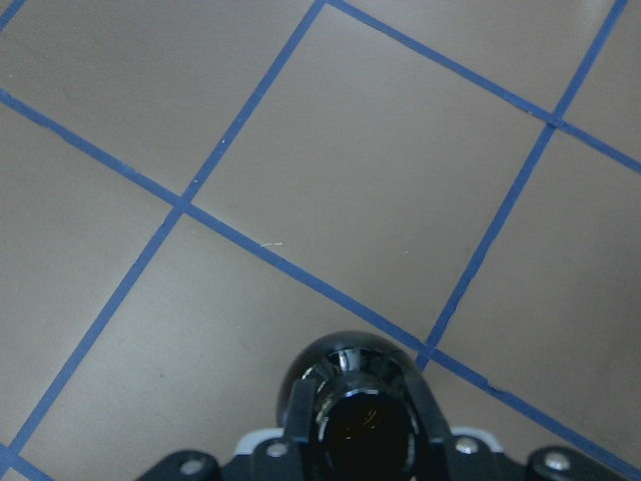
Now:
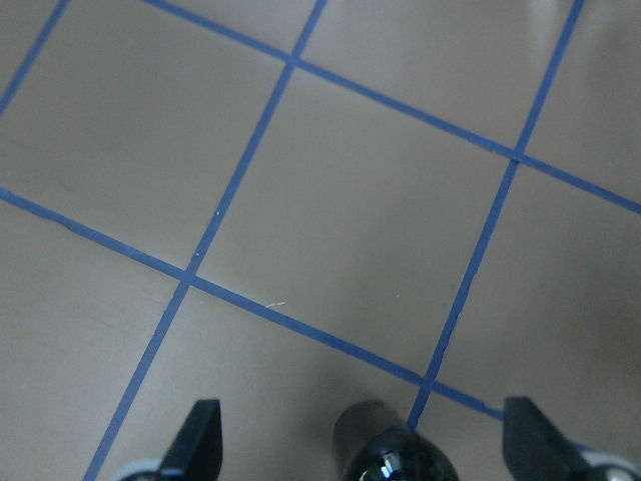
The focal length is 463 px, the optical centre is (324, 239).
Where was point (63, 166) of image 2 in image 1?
[68, 74]
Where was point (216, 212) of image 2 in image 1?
[222, 140]
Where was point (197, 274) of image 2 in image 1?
[193, 202]
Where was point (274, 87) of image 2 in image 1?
[301, 19]
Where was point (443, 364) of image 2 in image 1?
[447, 332]
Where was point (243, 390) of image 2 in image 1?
[225, 331]
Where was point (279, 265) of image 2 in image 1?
[282, 203]
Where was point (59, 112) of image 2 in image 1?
[72, 19]
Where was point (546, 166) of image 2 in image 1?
[584, 136]
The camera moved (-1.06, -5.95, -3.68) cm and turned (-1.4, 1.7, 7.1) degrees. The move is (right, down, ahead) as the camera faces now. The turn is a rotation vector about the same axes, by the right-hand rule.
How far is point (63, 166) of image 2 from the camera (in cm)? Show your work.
Same point in image 1: (68, 74)
Lens distortion: small
With the camera's turn undone = (68, 74) rotated by (1.4, -1.7, -7.1) degrees = (28, 93)
Shift in y = 93 - 166 = -73 px
Pixels from centre = 93 - 239 = -146 px
Depth = (focal length * move down - pixels from centre * move ahead) / shift = (463 * (-5.95) - (-146) * (-3.68)) / (-73) = (-2754.85 - 537.28) / (-73) = -3292.13 / (-73) = 45.1 cm
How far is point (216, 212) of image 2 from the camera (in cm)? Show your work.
Same point in image 1: (222, 140)
Lens distortion: small
With the camera's turn undone = (222, 140) rotated by (1.4, -1.7, -7.1) degrees = (195, 142)
Shift in y = 142 - 212 = -70 px
Pixels from centre = 142 - 239 = -97 px
Depth = (focal length * move down - pixels from centre * move ahead) / shift = (463 * (-5.95) - (-97) * (-3.68)) / (-70) = (-2754.85 - 356.96) / (-70) = -3111.81 / (-70) = 44.5 cm
